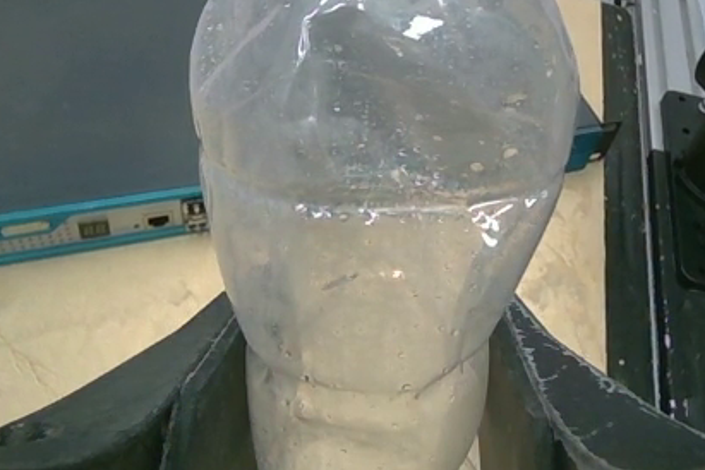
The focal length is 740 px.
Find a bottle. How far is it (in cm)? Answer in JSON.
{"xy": [383, 71], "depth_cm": 9.1}
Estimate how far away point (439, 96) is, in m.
0.09
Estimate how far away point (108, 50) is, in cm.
49.6
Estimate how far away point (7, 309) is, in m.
0.41
